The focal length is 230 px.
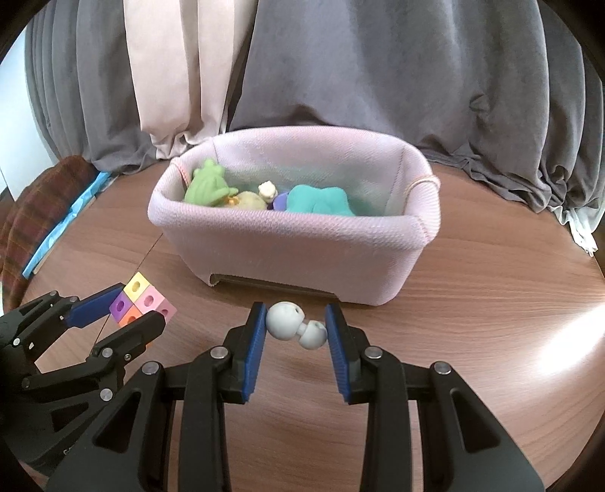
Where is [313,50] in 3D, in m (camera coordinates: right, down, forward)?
(0.028, -0.328, 0.287)

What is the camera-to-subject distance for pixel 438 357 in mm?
160

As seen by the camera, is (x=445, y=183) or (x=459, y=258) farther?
(x=445, y=183)

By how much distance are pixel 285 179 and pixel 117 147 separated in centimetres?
56.2

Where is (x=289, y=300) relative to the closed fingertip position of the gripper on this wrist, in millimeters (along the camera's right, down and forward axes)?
(-8, 15, 87)

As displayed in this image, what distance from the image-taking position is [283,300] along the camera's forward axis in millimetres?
216

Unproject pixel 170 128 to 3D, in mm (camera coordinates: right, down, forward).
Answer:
(-278, -260, 412)

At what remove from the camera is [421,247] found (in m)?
0.125

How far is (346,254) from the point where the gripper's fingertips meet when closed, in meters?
0.044

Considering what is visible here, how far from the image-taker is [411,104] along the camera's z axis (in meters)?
0.337

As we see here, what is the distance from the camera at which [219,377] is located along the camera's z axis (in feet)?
0.218

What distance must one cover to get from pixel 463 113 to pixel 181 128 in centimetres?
60.8

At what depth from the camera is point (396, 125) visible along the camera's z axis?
1.281 feet

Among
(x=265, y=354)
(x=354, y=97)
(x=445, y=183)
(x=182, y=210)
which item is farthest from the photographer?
(x=354, y=97)

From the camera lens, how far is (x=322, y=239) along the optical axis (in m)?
0.130

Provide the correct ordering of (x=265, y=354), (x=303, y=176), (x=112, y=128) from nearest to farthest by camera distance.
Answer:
(x=265, y=354), (x=303, y=176), (x=112, y=128)

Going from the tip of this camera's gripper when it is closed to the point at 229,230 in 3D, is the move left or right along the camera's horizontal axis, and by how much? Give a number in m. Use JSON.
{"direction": "left", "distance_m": 0.043}

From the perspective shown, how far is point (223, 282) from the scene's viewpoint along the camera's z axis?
9.24 inches

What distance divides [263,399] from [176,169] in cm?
21.5

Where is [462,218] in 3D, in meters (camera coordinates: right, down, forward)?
(0.248, -0.041, 0.281)

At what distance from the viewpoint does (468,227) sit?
0.268 meters

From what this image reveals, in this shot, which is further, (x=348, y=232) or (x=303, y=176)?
(x=303, y=176)

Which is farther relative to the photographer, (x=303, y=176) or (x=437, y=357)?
(x=303, y=176)

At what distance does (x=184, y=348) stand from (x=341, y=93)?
0.471 metres

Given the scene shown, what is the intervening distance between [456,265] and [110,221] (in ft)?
1.853

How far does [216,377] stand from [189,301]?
0.178 meters

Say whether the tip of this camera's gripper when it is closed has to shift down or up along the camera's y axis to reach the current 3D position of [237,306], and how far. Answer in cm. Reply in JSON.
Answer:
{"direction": "down", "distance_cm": 2.2}
